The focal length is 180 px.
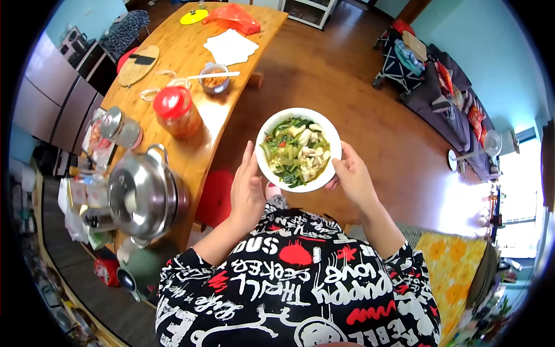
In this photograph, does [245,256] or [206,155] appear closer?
[245,256]

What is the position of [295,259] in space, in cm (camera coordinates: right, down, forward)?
(2.0, 14.8, 25.4)

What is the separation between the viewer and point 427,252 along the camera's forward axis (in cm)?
51.4

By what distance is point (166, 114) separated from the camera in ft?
1.625

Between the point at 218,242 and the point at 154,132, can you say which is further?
the point at 154,132

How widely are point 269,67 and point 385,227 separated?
1899 mm

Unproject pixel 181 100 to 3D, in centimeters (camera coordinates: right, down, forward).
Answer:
(-35.2, -22.6, 51.9)

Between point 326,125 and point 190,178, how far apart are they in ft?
1.838

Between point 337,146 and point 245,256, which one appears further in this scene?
point 337,146

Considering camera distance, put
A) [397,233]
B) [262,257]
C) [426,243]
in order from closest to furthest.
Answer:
[262,257] → [397,233] → [426,243]

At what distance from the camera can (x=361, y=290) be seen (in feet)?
0.626

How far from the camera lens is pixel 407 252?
296mm

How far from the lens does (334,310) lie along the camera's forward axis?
0.160 meters

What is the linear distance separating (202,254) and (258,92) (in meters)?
1.566

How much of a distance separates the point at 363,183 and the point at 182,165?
2.198ft

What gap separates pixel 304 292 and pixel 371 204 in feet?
0.673

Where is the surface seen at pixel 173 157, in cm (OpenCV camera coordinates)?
(-46.7, -3.5, 66.0)

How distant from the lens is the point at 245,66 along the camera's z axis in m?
0.783

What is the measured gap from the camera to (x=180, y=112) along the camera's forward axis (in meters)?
0.520

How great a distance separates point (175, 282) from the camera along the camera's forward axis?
0.215 m

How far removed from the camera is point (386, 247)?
305mm

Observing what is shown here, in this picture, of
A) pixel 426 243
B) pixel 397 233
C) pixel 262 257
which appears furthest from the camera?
pixel 426 243

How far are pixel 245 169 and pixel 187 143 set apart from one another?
47.7cm
